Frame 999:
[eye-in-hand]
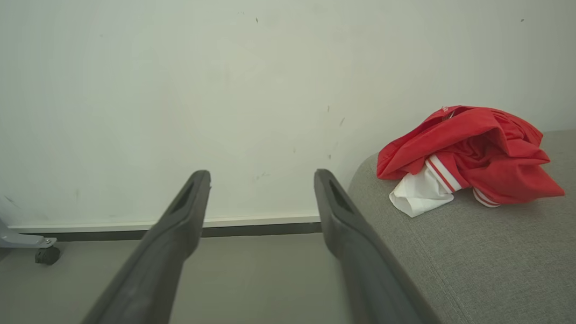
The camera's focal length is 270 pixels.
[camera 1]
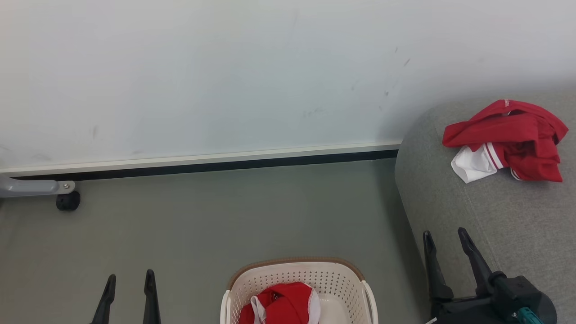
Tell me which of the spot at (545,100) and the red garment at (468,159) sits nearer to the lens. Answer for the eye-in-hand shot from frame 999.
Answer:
The red garment at (468,159)
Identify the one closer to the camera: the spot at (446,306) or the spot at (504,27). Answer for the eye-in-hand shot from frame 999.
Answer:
The spot at (446,306)
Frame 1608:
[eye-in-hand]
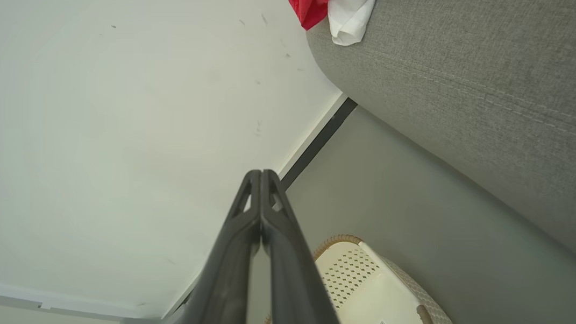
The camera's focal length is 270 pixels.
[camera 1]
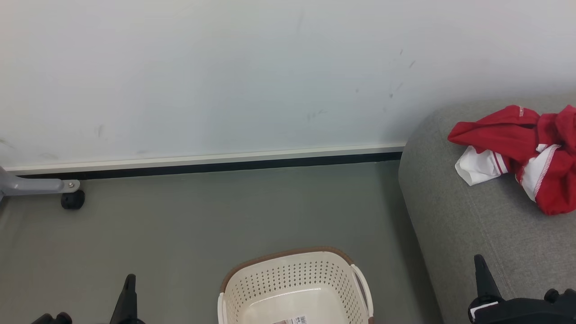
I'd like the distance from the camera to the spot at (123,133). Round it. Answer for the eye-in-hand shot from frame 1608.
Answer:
About 60 centimeters
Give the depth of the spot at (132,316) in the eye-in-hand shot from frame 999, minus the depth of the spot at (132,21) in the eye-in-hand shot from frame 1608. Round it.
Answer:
-44 centimeters
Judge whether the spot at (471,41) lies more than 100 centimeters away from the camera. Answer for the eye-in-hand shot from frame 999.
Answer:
No
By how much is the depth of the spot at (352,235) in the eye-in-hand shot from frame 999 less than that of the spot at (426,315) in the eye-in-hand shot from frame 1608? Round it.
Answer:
23 centimeters
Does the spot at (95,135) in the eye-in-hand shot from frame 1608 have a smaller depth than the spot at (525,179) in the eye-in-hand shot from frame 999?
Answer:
No
